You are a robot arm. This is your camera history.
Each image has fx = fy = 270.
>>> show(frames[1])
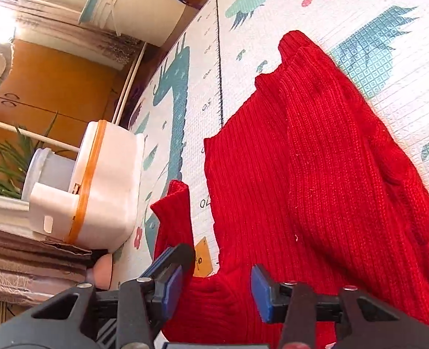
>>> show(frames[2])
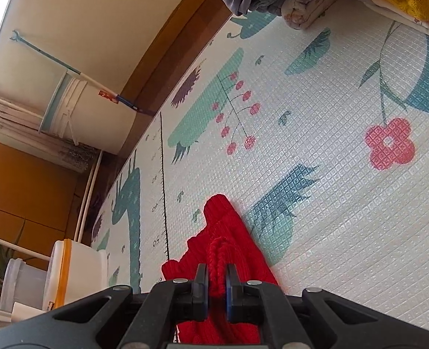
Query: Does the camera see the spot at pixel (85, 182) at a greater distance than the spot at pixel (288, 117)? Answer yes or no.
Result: Yes.
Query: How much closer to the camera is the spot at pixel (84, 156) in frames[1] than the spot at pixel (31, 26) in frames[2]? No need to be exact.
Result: 399 mm.
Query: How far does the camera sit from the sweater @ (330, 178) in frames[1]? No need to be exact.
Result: 191 mm.
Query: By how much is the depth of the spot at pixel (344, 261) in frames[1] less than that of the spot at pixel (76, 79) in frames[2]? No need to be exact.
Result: 1041 mm.
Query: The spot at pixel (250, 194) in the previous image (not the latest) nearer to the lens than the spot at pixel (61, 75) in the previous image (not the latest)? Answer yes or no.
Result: Yes.
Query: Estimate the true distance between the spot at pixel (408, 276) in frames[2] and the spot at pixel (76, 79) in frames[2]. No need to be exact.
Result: 1450 mm.
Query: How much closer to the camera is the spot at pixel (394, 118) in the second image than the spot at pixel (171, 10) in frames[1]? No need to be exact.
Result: 903 mm.
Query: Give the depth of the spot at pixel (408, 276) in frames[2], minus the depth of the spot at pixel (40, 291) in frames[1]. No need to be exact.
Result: -424 mm.
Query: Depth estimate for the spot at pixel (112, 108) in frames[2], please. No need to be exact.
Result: 1286 mm.
